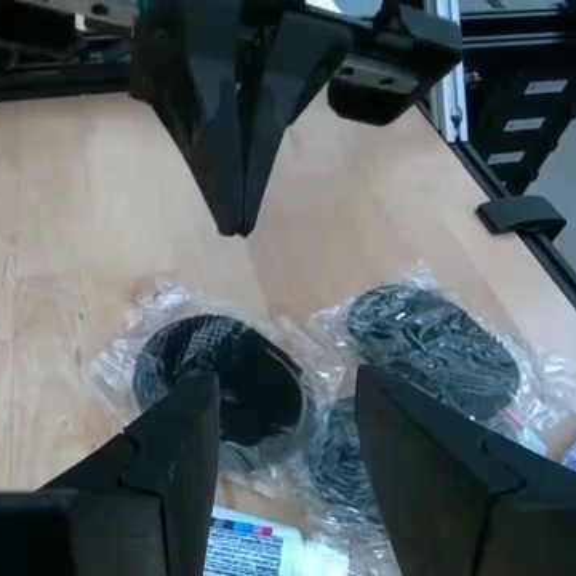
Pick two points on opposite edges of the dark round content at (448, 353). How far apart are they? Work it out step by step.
True span ~ 9.2 cm
Opposite edges: (355, 303), (517, 390)
Span in the image = sqrt((517 - 355)**2 + (390 - 303)**2) = 184 px
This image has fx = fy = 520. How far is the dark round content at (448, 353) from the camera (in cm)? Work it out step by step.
Depth = focal length * true span / span in the image = 520 * 9.2 / 184 = 26.0 cm
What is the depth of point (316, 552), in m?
0.219
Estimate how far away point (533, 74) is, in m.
0.499
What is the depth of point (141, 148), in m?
0.388
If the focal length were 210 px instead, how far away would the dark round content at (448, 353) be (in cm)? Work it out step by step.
Depth = focal length * true span / span in the image = 210 * 9.2 / 184 = 10.5 cm
